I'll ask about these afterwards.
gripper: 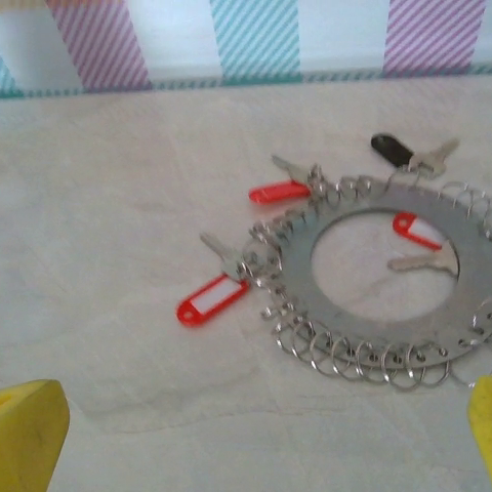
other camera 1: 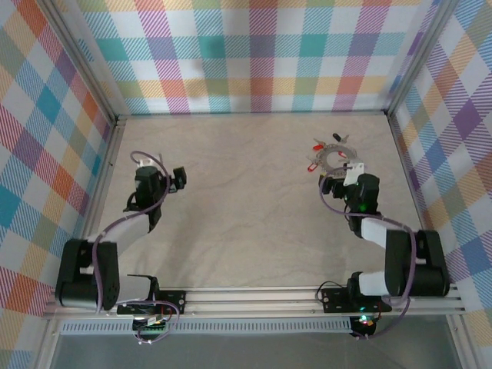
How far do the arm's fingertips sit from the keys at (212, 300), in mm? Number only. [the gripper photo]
150

